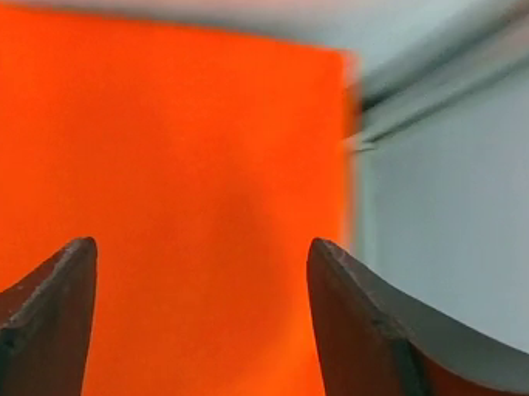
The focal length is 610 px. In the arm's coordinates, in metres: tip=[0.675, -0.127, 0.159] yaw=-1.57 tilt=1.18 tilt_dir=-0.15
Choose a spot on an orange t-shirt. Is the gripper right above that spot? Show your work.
Orange t-shirt: pixel (48, 170)
Where the gripper would land: (134, 285)
Error right in the picture ~ -0.032 m
Error up in the picture ~ 0.041 m
Picture right, in the arm's axes = (cos(yaw), sin(yaw)) = (cos(-1.57), sin(-1.57)) = (0.001, -1.000)
Picture up, in the arm's axes = (-sin(yaw), cos(yaw)) = (1.000, 0.001)
Move = error right * picture right + error up * picture up = -0.032 * (0.001, -1.000) + 0.041 * (1.000, 0.001) = (0.041, 0.032) m
Goal = tip + move = (0.675, -0.127) + (0.041, 0.032) = (0.716, -0.095) m
Length of the move = sqrt(0.041**2 + 0.032**2) = 0.052 m
Lined up (within 0.02 m)? 0.052 >= 0.02, so no
